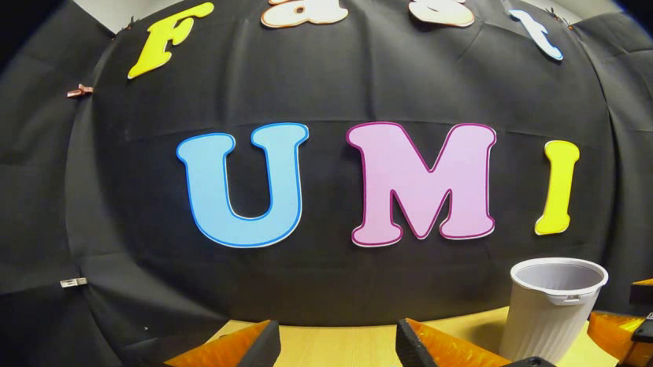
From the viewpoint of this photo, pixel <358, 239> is 533 millimeters away.
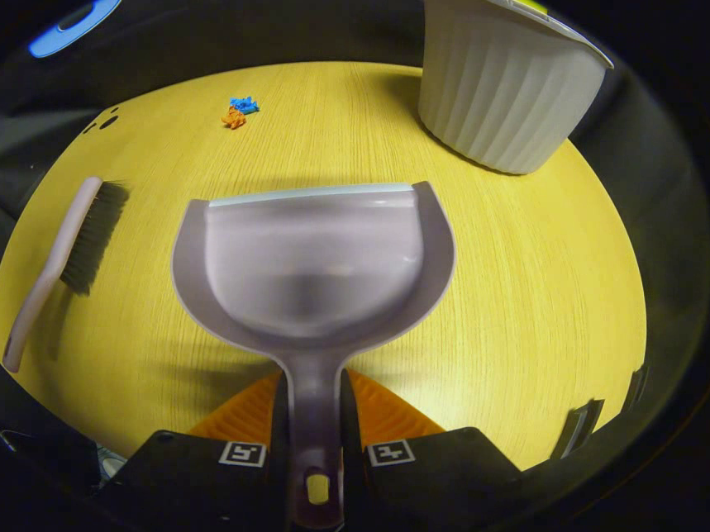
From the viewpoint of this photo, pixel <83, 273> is 179 millimeters away.
